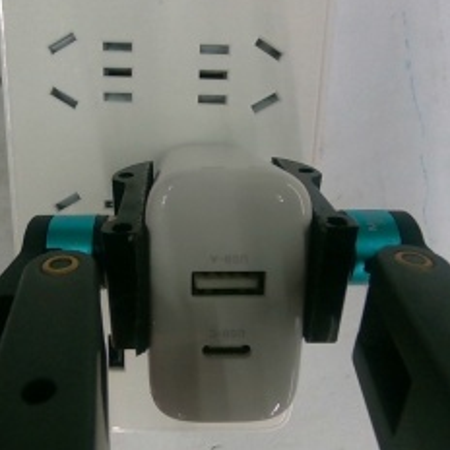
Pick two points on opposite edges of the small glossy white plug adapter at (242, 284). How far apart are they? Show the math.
Physical size ~ 3.1 cm
Endpoints: (152, 284), (303, 284)
Apparent size = 303 - 152 = 151 px
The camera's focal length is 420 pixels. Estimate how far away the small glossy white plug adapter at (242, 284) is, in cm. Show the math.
Depth = focal length * physical size / apparent size = 420 * 3.1 / 151 = 8.6 cm
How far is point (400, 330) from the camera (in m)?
0.065
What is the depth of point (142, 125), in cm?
11.4
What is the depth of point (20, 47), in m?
0.109
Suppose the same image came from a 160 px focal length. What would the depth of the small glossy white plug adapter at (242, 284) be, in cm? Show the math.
Depth = focal length * physical size / apparent size = 160 * 3.1 / 151 = 3.3 cm
